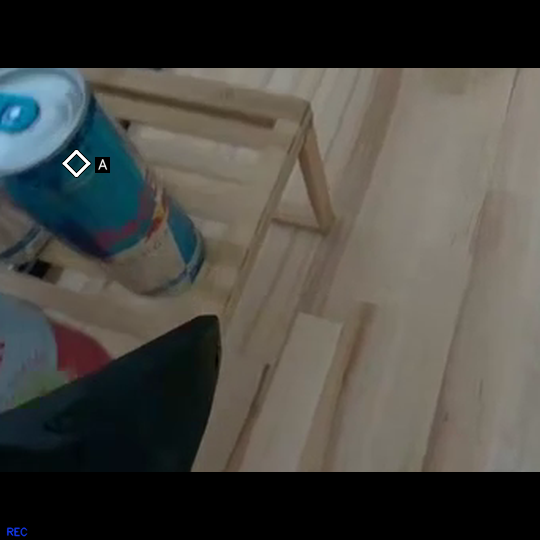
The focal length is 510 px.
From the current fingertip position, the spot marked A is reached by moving 11 cm left, 2 cm up and 9 cm forward.
